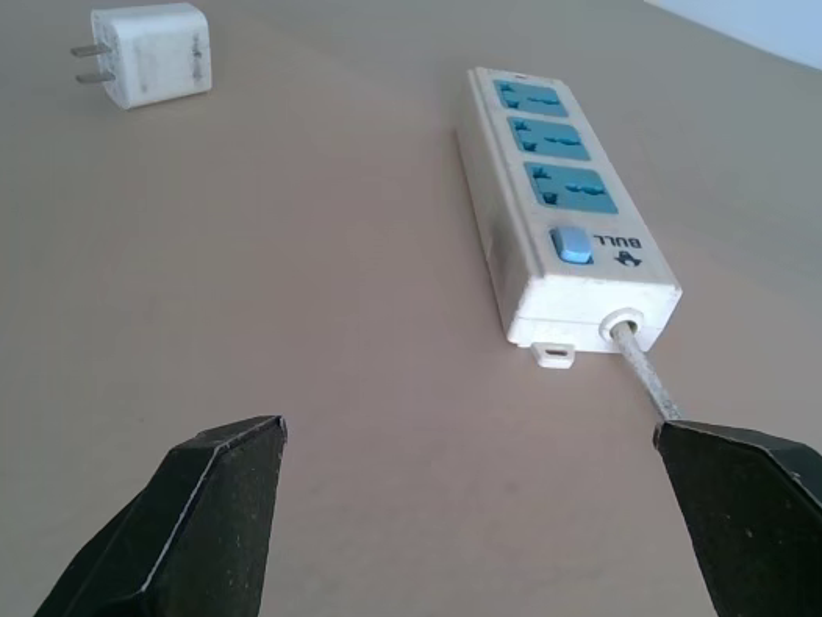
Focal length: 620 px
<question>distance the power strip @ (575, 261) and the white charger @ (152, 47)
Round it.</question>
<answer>23 centimeters</answer>
